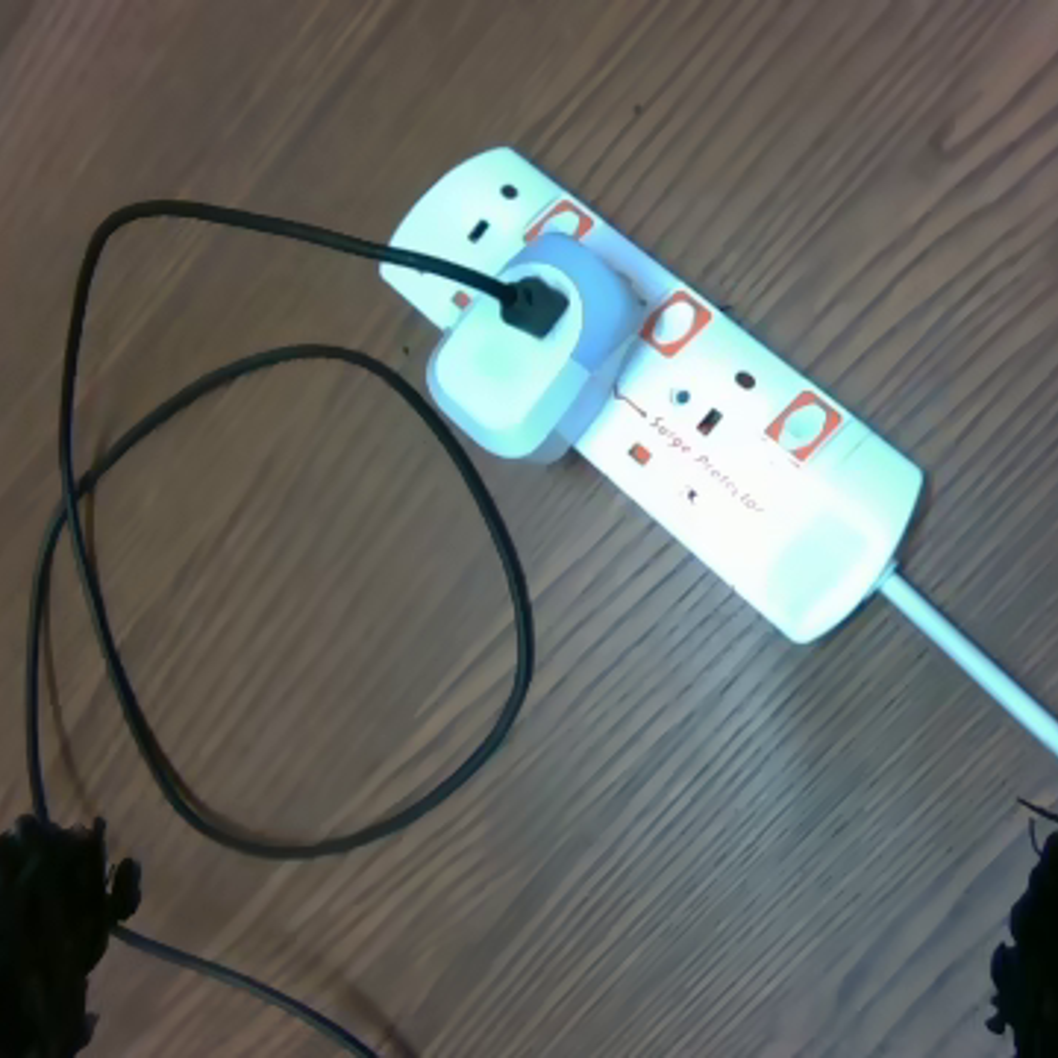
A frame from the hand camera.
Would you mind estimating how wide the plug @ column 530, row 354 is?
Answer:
Approximately 0.068m.
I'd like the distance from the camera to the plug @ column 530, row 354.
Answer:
Approximately 0.290m.
